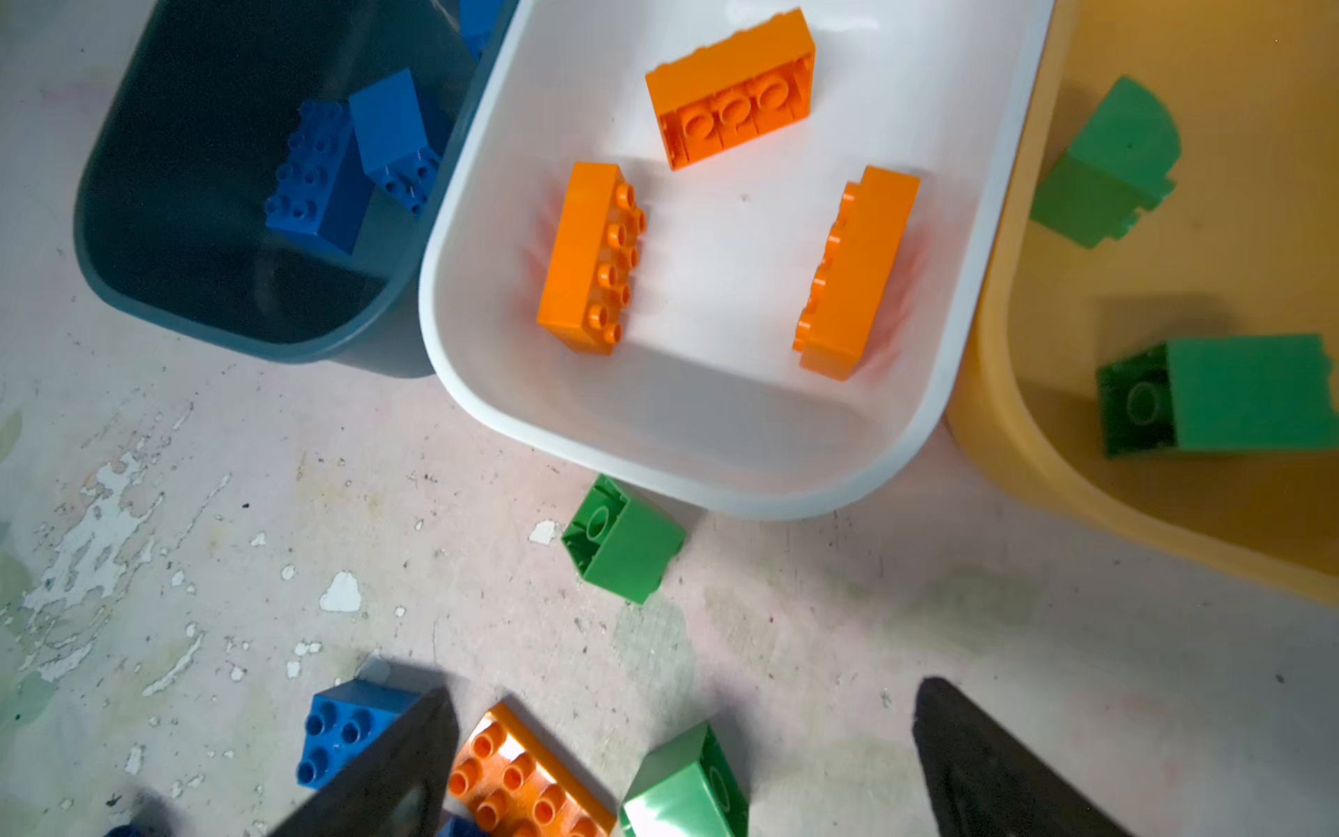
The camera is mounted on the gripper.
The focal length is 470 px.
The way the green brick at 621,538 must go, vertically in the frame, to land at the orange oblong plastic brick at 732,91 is up.
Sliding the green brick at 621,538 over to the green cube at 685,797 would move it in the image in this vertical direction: down.
